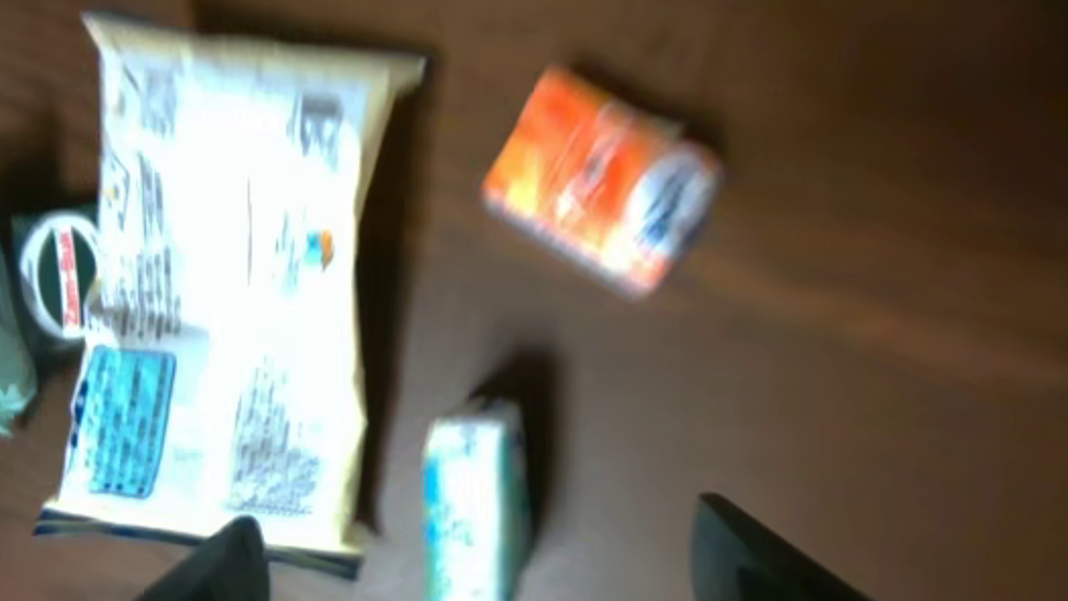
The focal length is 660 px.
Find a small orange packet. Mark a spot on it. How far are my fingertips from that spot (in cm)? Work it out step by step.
Where the fingertips would meet: at (461, 566), depth ≈ 9.5 cm
Small orange packet: at (602, 183), depth ≈ 22.2 cm
Ahead = object depth - fingertip depth = 22.2 - 9.5 = 12.7 cm
Right of the fingertips ≈ 4.7 cm
Down from the fingertips ≈ -8.2 cm
Distance = √(ahead² + right² + down²) = √(12.7² + 4.7² + (-8.2)²) = 15.8 cm
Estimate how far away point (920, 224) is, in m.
0.227
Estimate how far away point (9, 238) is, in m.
0.330
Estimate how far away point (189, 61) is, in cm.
23.7
